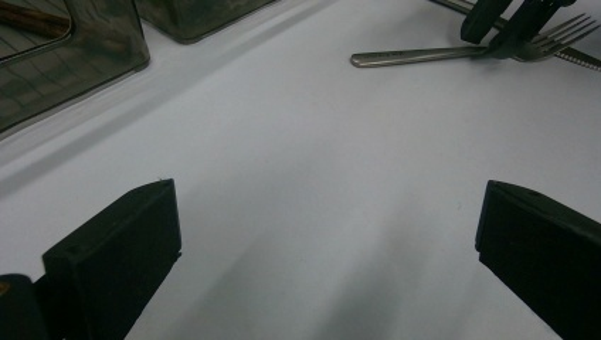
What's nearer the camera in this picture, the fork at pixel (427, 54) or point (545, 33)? The fork at pixel (427, 54)
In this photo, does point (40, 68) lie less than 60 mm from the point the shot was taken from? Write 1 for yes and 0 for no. 0
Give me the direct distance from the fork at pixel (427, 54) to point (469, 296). Around 17 cm
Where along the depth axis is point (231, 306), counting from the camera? Around 11 cm
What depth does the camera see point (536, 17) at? Around 19 cm
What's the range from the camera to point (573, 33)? Around 27 cm
